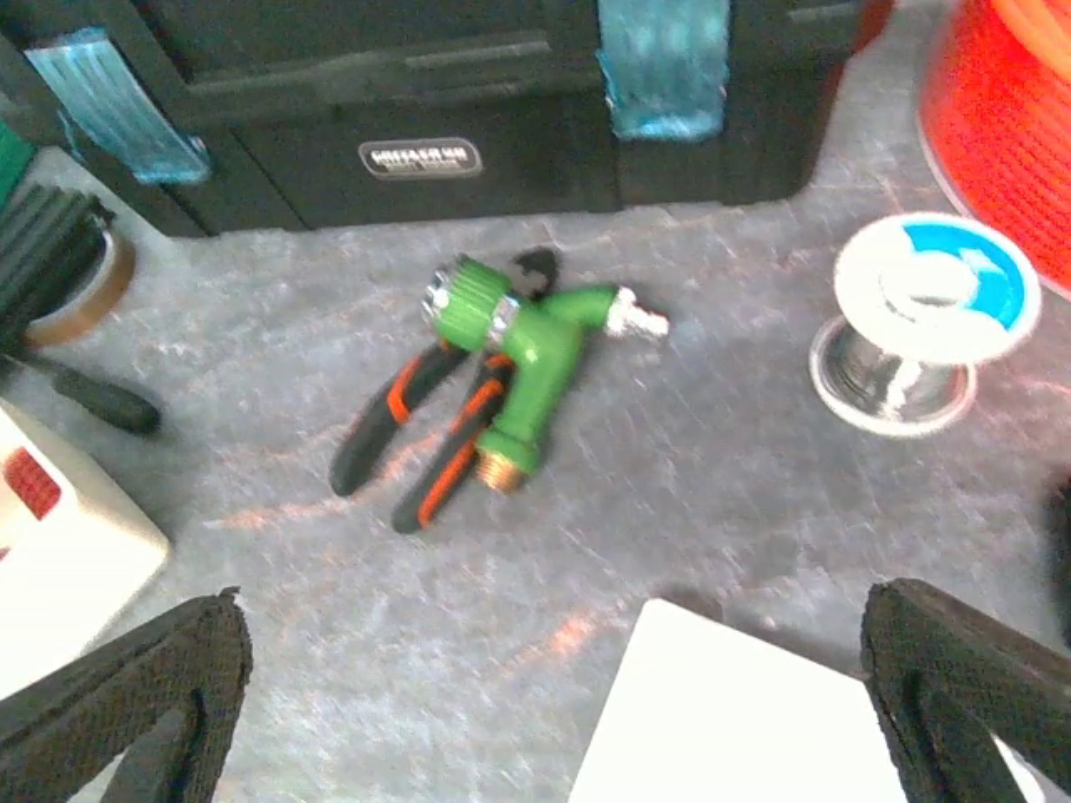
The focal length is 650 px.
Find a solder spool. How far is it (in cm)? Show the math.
Position in the image: (939, 293)
Opposite edges: (893, 435), (959, 217)
Span in the image = √((959 - 893)² + (435 - 217)²) = 228 px
Real span ≈ 8.7 cm
Distance from the camera = focal length × real span / span in the image = 650 × 8.7 / 228 = 24.8 cm
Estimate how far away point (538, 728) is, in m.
0.242
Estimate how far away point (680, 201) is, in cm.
33.8
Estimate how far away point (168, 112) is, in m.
0.288
